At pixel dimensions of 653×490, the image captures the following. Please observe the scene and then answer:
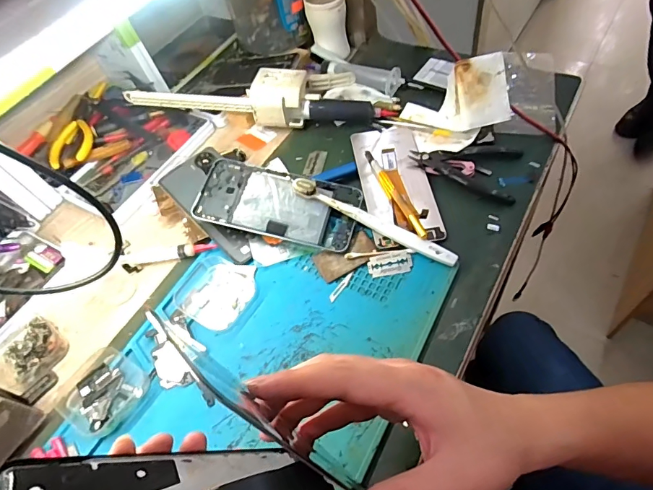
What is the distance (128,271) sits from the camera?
0.46m

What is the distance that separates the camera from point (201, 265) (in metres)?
0.44

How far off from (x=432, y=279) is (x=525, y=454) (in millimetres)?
193

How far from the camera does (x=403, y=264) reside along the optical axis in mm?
402

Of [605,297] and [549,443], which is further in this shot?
[605,297]

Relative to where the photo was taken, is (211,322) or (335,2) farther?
(335,2)

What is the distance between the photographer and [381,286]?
396 mm

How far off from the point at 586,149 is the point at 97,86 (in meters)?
1.61

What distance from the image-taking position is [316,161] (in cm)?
50.8

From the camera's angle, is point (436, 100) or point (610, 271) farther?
point (610, 271)

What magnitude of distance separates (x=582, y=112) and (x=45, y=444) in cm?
183.7

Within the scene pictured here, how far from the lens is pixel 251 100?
522mm

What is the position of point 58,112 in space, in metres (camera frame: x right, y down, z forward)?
(-0.341, -0.170, 0.582)

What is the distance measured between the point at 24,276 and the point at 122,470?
1.136 feet

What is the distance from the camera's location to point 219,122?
0.58 meters

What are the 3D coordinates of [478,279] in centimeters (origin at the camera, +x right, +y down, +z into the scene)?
(14.3, 3.3, 38.0)

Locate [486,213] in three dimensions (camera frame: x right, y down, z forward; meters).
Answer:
(0.167, -0.033, 0.423)

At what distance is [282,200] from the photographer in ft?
1.47

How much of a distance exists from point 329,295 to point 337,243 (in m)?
0.06

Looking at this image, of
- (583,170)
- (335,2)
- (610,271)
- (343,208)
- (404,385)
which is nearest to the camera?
(404,385)

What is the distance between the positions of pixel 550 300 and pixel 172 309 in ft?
3.37

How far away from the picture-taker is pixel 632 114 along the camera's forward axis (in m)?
1.43

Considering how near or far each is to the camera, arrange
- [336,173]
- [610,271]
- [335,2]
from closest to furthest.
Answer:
[336,173] → [335,2] → [610,271]
